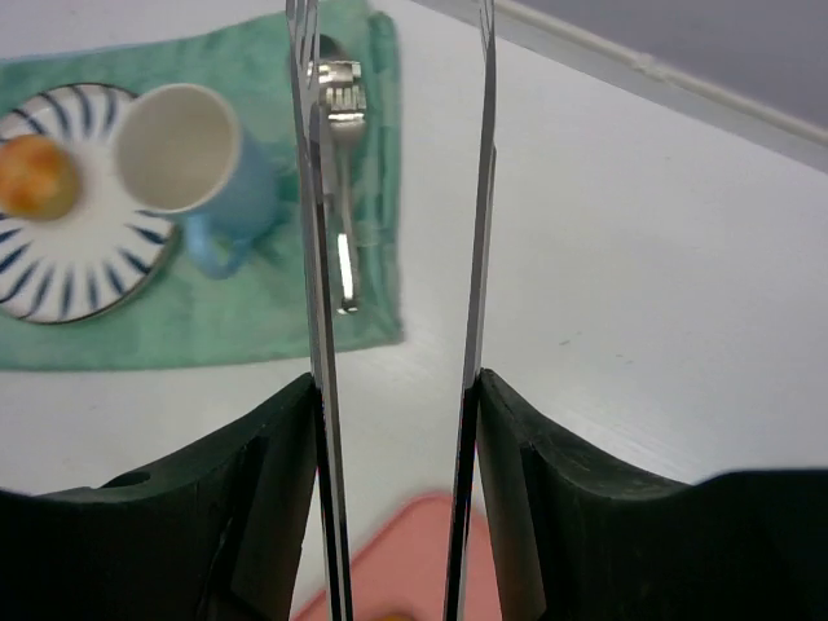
Give the straight-line distance between the green cloth at x=188, y=320 and the tool tip. Measure in cm. Tell me briefly.
29.5 cm.

Please say whether the blue mug at x=188, y=161 lies to the right of the robot's hand.
No

How far laterally do the gripper fingers have to travel to be aligned with the bread at x=39, y=175 in cm? Tell me briefly.
About 27.7 cm to the left, I think.

Estimate how much forward motion is left before the fingertips come level with the blue-striped white plate at x=67, y=268. Measure in cm. Tell me briefly.
I'd say 20.8 cm.

What's the along-axis gap between the gripper tips and the bread at x=39, y=175 in cm? Tell me briefly.
The bread at x=39, y=175: 24.4 cm.

What side-to-side motion aligns the claw with the blue-striped white plate at x=67, y=268 in cm? Tell me briefly.
From here, 27.2 cm to the left.

